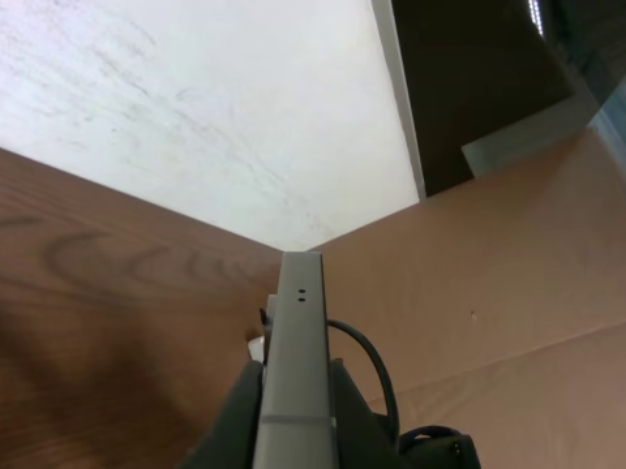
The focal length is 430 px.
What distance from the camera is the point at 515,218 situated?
3.208 feet

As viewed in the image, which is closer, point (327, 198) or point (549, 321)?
point (327, 198)

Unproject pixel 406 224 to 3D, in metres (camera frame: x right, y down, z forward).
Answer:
(0.232, -0.025, 1.070)

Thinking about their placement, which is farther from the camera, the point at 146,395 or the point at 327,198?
the point at 327,198

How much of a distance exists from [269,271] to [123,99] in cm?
59.5

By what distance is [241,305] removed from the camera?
73.1 centimetres

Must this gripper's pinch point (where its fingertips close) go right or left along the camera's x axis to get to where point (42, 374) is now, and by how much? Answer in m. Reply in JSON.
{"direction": "left", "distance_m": 0.213}

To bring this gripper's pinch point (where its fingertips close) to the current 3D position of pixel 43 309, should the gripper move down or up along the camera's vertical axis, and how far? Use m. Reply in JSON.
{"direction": "down", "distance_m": 0.031}

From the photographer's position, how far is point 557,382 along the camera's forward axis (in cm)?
89.8

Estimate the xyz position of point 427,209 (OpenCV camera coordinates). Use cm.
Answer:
(28.1, -6.3, 106.0)

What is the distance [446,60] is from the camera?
1.948 ft

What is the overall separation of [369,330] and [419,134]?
496 millimetres

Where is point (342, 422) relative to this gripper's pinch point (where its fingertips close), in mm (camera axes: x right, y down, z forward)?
(9, -4, -28)

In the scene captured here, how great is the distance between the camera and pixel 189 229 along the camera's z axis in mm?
658

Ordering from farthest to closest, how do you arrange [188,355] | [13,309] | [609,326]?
[609,326]
[188,355]
[13,309]

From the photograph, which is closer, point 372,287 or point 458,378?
point 458,378

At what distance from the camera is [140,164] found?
1.589 feet

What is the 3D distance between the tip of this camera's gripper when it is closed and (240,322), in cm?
62.6

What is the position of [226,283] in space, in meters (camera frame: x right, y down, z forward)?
(-0.147, 0.082, 0.710)

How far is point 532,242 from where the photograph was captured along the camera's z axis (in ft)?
3.137

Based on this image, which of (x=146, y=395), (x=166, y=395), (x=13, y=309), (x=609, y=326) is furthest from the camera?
(x=609, y=326)

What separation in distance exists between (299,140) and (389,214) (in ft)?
1.867

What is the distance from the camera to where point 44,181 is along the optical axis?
1.348 ft

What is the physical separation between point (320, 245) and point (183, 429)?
2.389 ft

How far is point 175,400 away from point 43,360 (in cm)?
17.1

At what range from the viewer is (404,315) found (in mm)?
1033

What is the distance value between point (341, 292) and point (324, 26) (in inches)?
31.47
